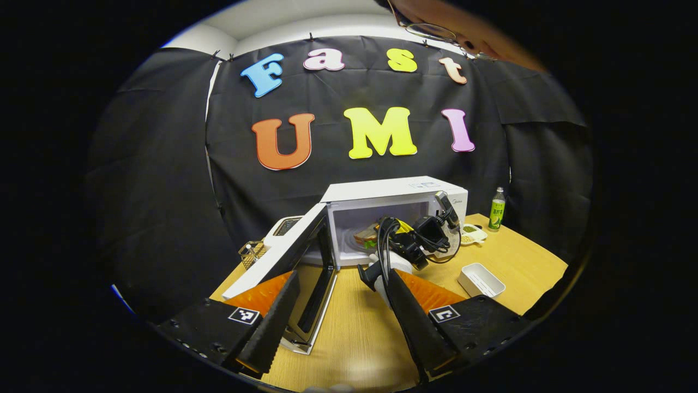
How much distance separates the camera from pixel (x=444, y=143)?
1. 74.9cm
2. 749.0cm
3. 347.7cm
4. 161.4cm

1

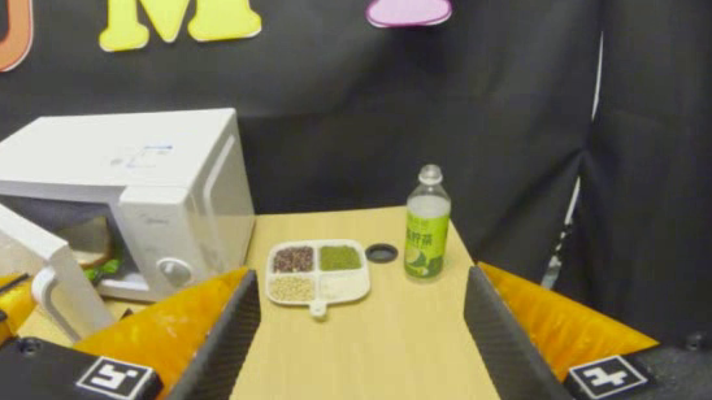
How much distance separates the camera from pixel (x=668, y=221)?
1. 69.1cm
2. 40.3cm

1

